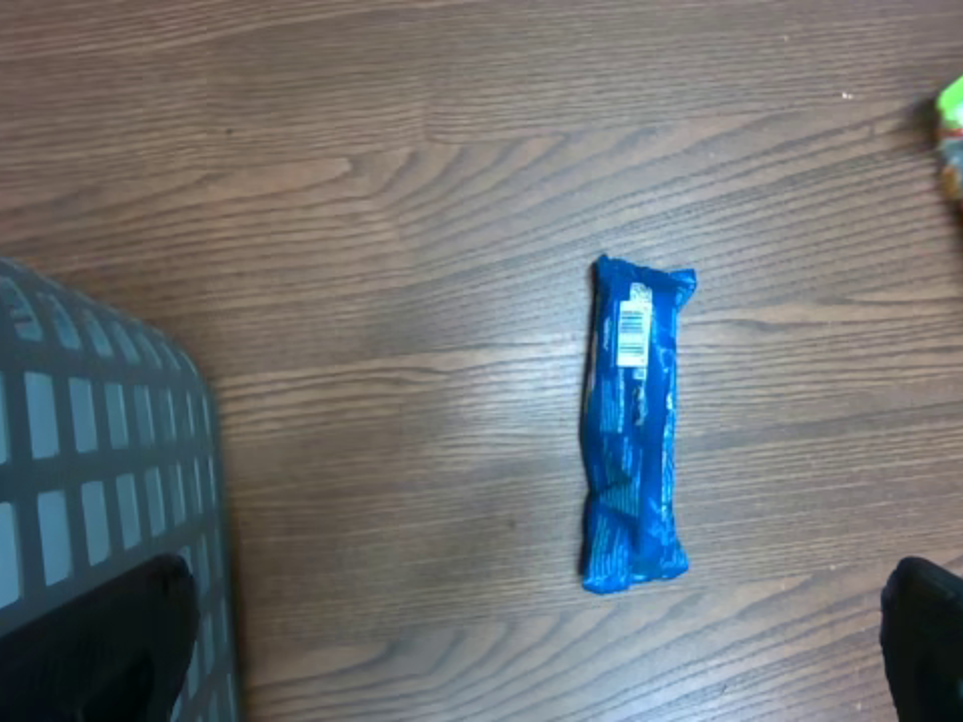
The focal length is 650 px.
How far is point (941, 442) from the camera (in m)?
0.402
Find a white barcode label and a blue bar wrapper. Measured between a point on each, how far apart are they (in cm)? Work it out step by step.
White barcode label: pixel (632, 309), depth ~ 36.9 cm
Blue bar wrapper: pixel (632, 552), depth ~ 36.7 cm
Difference across the image ~ 13.7 cm
Depth difference = 36.9 - 36.7 = 0.2 cm
Distance = sqrt(difference across the image**2 + depth difference**2) = sqrt(13.7**2 + 0.2**2) = 13.7 cm
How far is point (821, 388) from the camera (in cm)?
40.0
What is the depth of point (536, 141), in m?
0.400
